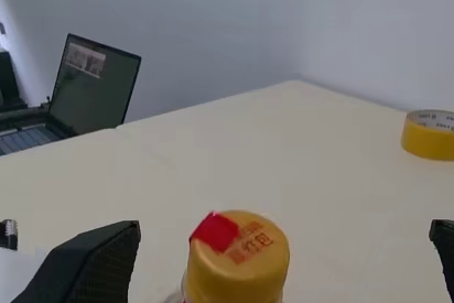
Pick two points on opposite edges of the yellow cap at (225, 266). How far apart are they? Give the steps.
True span ≈ 2.8 cm
Edges: (188, 259), (284, 279)
Span in the image = sqrt((284 - 188)^2 + (279 - 259)^2) = 98 px
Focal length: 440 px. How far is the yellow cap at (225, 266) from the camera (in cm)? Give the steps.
Distance = focal length * true span / span in the image = 440 * 2.8 / 98 = 12.6 cm
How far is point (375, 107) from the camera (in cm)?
74.6
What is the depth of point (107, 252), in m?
0.083
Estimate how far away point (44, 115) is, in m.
1.006
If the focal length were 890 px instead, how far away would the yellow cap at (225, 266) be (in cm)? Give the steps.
Distance = focal length * true span / span in the image = 890 * 2.8 / 98 = 25.4 cm
